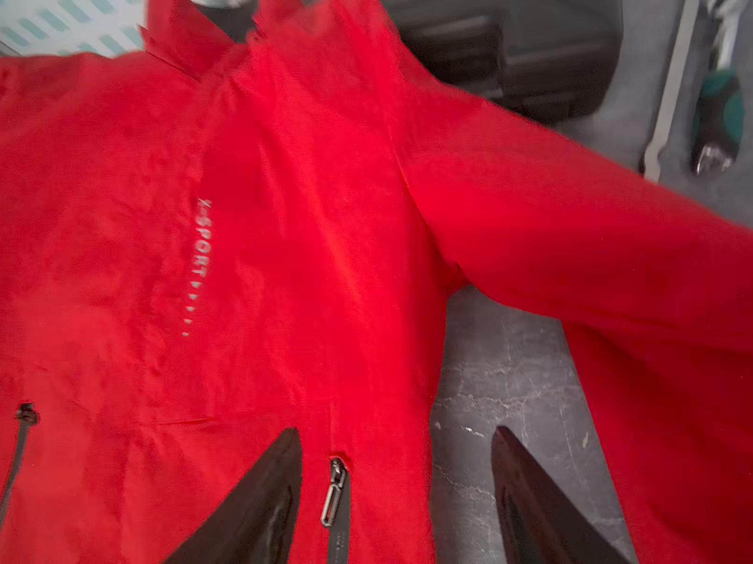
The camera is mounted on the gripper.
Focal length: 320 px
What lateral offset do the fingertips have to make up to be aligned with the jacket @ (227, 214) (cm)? Something like 13.4 centimeters left.
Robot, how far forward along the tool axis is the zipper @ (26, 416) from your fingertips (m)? That'd be 0.129 meters.
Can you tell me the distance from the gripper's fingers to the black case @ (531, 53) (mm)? It measures 232 millimeters.
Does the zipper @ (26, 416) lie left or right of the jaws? Pretty sure it's left.
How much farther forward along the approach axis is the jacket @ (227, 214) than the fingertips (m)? It's 0.175 meters.
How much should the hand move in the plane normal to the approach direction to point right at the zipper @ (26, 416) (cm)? You'd move 32.5 centimeters left and 14.0 centimeters down.
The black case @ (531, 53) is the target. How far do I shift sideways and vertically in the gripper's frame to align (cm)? It's 8.6 centimeters right and 11.5 centimeters up.
